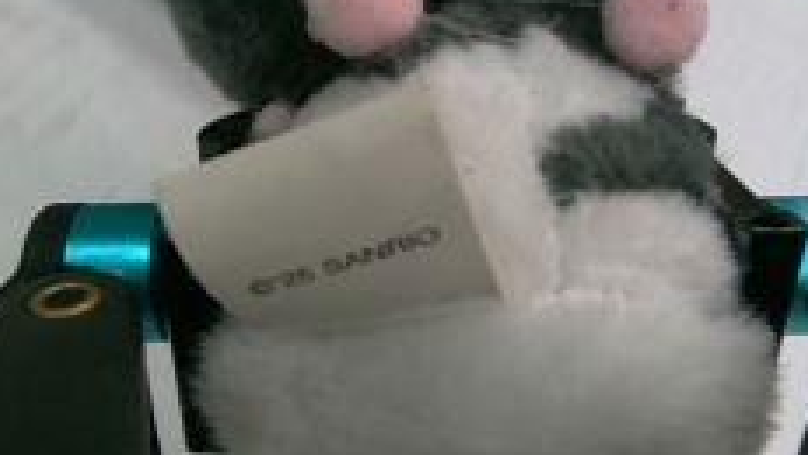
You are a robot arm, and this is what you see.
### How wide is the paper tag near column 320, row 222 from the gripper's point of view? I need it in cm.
2.1

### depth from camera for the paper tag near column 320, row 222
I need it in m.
0.074

